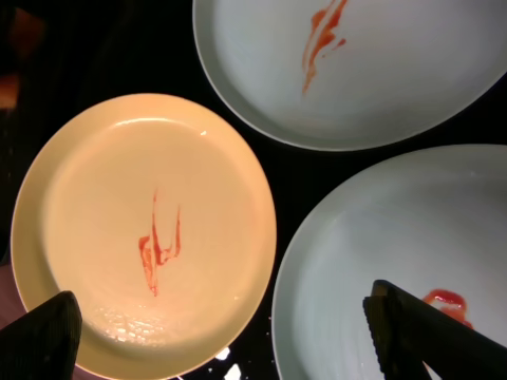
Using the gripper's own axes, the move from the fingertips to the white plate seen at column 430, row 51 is 4.5 inches to the right, 2.5 inches up and 4.9 inches forward.
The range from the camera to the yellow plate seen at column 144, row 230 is 9.4 inches.
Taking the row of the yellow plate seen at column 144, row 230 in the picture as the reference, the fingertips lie below it.
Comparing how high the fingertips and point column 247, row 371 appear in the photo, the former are higher.
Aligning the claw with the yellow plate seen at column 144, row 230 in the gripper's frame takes 2.0 inches to the left and 2.2 inches down.
